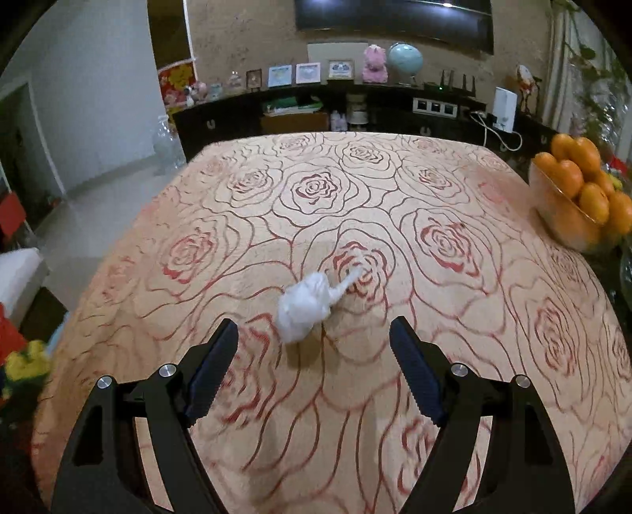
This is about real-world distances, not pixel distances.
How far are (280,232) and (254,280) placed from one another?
0.200 feet

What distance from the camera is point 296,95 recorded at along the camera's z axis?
103.0 cm

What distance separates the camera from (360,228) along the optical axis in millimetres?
230

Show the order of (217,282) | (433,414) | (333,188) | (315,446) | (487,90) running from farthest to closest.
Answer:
1. (487,90)
2. (333,188)
3. (217,282)
4. (315,446)
5. (433,414)

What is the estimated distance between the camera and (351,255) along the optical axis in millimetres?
206

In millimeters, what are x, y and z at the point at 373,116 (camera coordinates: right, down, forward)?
(296, -720, 1040)

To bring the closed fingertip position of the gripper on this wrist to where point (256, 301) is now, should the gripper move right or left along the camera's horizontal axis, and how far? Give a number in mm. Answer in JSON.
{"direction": "left", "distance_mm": 44}

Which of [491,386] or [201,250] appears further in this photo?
[201,250]

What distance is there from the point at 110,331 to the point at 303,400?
18.5cm

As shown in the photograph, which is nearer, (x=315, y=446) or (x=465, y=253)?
(x=315, y=446)

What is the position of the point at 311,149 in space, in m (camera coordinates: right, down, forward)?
(-0.003, -0.191, 0.389)

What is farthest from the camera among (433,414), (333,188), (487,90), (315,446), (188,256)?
(487,90)

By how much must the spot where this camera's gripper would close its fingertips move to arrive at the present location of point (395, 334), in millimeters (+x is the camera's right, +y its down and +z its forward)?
(37, -2, -23)

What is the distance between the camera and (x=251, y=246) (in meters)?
0.222

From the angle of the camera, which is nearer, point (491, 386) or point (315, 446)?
point (491, 386)

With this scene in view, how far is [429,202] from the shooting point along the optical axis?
0.839 ft

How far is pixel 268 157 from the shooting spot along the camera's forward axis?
0.379 meters

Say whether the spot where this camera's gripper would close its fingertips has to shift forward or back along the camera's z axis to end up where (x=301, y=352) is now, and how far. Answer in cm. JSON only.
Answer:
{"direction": "forward", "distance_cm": 2.0}

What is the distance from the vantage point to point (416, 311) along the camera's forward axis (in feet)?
0.532

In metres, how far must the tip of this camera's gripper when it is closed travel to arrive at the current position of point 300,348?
0.031

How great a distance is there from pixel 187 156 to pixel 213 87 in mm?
442

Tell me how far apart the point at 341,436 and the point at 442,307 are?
114mm

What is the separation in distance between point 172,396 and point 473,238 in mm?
265

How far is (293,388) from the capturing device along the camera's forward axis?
132 millimetres

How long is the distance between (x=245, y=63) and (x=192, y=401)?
5.748 ft

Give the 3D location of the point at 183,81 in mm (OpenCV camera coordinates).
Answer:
(-921, -1261, 1188)

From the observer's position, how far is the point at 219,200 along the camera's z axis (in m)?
0.291
